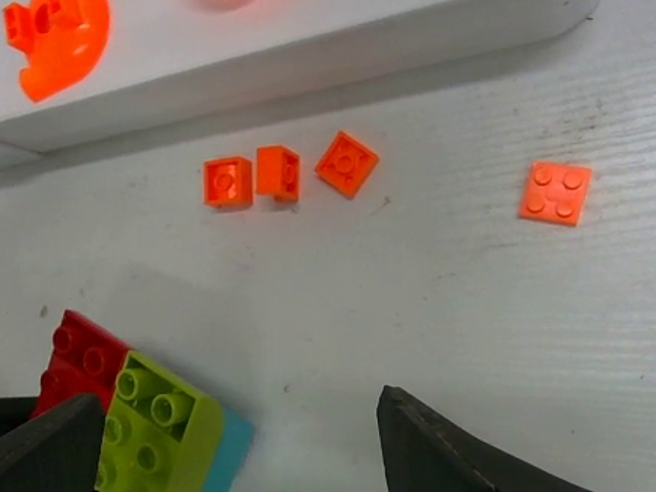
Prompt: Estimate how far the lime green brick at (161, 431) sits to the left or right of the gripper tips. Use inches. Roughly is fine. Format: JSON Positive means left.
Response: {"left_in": 1}

